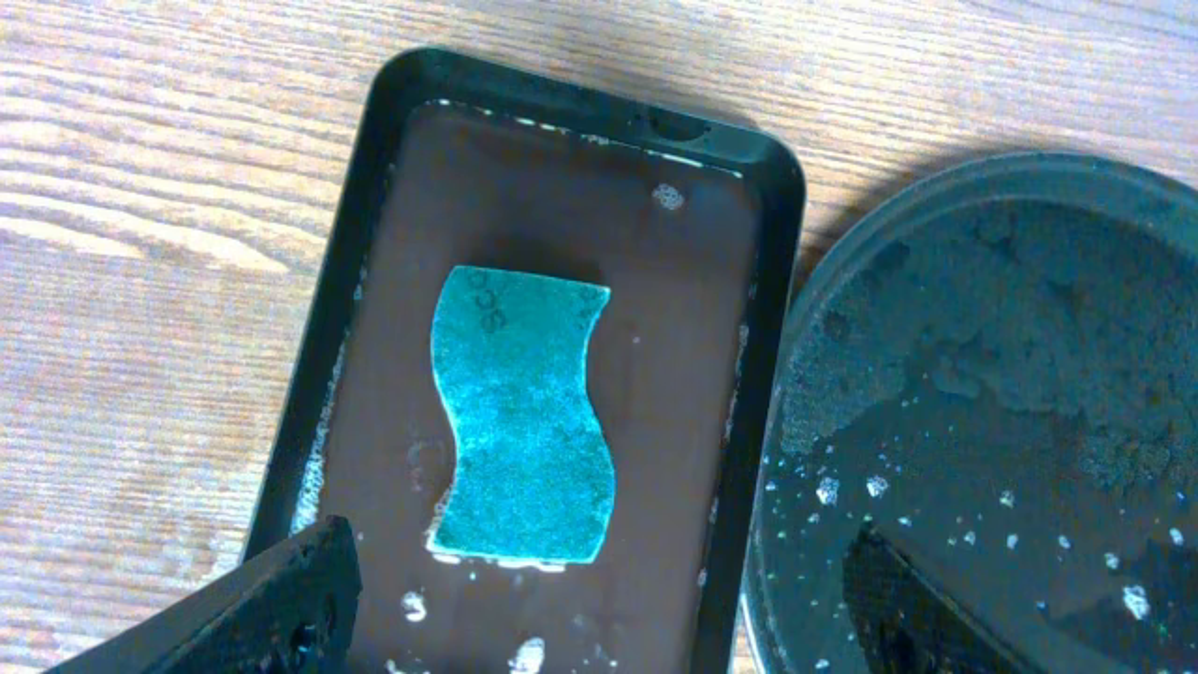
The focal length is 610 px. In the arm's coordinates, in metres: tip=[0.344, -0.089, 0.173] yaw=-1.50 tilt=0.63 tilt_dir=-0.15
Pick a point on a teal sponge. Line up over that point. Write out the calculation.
Teal sponge: pixel (526, 416)
Where the gripper would land: (542, 478)
Gap right in the image ≈ -0.007 m
Gap up in the image ≈ 0.025 m
Image right, in the arm's axes = (cos(yaw), sin(yaw)) = (cos(-1.50), sin(-1.50)) = (0.071, -0.997)
Image up, in the arm's axes = (-sin(yaw), cos(yaw)) = (0.997, 0.071)
Move = gap right × image right + gap up × image up = -0.007 × (0.071, -0.997) + 0.025 × (0.997, 0.071) = (0.024, 0.009) m
Target = tip + move = (0.344, -0.089) + (0.024, 0.009) = (0.368, -0.080) m
Distance to move = √(0.024² + 0.009²) = 0.026 m
Lined up before moving (within 0.02 m)? 0.026 ≥ 0.02, so no
